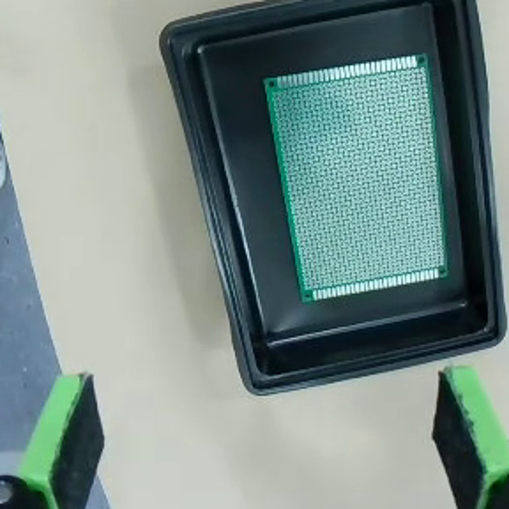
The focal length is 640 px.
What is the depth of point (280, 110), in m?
0.301
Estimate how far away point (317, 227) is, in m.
0.320
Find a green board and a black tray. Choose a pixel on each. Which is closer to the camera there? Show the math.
Green board: pixel (356, 126), depth ≈ 30.4 cm
Black tray: pixel (292, 343), depth ≈ 33.5 cm
Comparison: 30.4 < 33.5
Answer: green board
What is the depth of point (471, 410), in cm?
11.8
